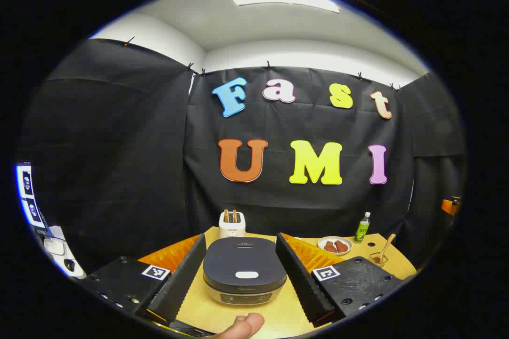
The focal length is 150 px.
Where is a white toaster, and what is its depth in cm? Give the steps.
Position in the image: (231, 224)
Endpoints: (218, 224), (245, 223)
Span in the image = √((245 − 218)² + (224 − 223)²) = 27 px
True span ≈ 11.4 cm
Distance from the camera = focal length × true span ÷ span in the image = 150 × 11.4 ÷ 27 = 63.3 cm
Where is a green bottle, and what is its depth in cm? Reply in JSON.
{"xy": [362, 227], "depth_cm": 56.2}
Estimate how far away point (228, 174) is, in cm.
90.0
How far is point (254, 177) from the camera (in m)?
0.886
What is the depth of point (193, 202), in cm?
92.3
